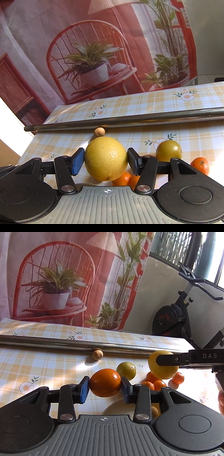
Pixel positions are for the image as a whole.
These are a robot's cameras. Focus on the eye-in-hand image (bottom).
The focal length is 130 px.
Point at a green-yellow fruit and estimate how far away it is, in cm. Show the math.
Pixel: (127, 370)
Edges: (117, 365), (136, 374)
Span in the image = √((136 - 117)² + (374 - 365)²) = 21 px
Real span ≈ 4.6 cm
Depth = focal length · real span / span in the image = 130 · 4.6 / 21 = 28.5 cm
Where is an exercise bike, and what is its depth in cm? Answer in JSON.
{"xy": [174, 318], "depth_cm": 114.4}
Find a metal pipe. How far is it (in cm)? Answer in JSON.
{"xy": [46, 343], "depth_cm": 30.5}
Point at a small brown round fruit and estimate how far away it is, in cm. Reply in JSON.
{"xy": [97, 355], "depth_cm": 32.1}
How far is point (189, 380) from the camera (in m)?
0.350
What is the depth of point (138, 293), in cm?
132.1
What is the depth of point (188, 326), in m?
0.989
